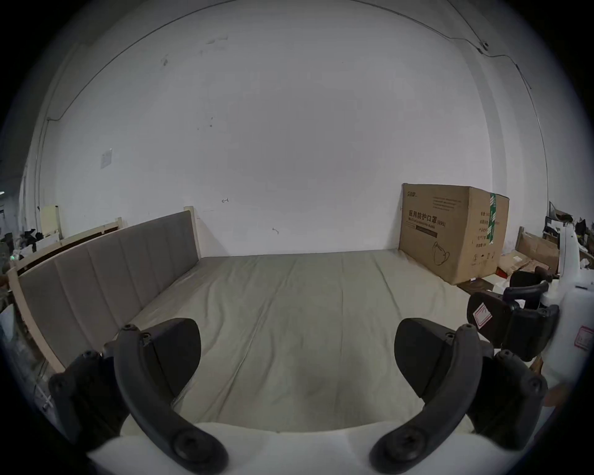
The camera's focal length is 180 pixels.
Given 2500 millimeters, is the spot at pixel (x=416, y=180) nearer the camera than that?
yes
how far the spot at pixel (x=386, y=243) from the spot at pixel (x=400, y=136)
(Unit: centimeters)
Just about 79.7 centimeters.
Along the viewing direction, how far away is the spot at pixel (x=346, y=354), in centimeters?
Looks like 40.3 centimeters.
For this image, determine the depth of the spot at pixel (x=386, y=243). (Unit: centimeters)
About 119.5 centimeters.
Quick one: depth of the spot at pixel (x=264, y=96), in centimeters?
About 89.9 centimeters.
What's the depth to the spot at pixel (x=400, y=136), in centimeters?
Somewhere near 96.5 centimeters.
